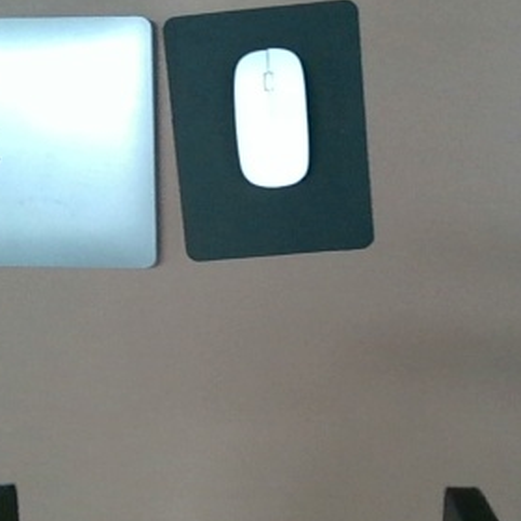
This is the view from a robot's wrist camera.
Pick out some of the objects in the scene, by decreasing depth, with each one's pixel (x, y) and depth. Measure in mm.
1. black mouse pad: [224, 216]; 629 mm
2. white computer mouse: [270, 86]; 595 mm

